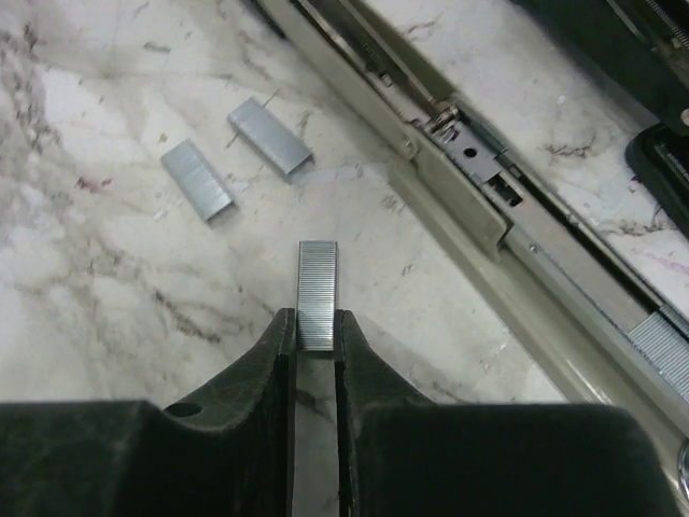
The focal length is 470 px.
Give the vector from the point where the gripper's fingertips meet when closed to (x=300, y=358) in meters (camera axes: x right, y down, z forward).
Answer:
(-0.006, 0.013, 0.002)

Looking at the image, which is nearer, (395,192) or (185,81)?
(395,192)

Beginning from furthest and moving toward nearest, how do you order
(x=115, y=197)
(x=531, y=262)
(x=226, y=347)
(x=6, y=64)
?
(x=6, y=64)
(x=115, y=197)
(x=226, y=347)
(x=531, y=262)

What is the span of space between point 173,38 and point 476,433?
8.48 inches

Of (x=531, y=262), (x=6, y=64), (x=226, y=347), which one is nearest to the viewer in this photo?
(x=531, y=262)

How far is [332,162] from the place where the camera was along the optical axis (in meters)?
0.173

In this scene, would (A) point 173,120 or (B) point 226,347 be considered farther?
(A) point 173,120

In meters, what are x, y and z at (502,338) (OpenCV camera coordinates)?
(0.050, 0.025, 0.148)

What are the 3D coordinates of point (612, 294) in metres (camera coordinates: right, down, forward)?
(0.070, 0.009, 0.123)

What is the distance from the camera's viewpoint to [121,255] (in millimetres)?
169

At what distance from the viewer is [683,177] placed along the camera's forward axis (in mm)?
149

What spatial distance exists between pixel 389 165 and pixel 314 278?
50 millimetres

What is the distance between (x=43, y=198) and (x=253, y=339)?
10.4 centimetres

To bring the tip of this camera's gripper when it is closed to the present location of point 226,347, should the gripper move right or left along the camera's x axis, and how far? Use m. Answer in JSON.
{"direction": "left", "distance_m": 0.032}

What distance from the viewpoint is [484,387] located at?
0.472ft

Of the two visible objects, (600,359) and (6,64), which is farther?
(6,64)

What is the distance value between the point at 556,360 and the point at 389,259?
0.198 feet

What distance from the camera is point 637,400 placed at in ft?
0.415

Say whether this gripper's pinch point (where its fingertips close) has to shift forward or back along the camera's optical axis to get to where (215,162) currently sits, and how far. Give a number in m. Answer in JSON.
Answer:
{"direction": "forward", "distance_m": 0.029}

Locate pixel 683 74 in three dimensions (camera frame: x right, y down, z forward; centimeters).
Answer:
(10.4, -5.6, 14.4)

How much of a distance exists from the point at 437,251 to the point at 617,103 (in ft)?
0.286

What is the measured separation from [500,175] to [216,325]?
4.05 inches

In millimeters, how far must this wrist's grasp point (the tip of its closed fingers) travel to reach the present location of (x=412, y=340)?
30

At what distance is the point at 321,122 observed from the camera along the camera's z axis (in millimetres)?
179

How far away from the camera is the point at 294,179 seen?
17.2 cm

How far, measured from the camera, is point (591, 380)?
13.7 centimetres

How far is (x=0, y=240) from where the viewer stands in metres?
0.176
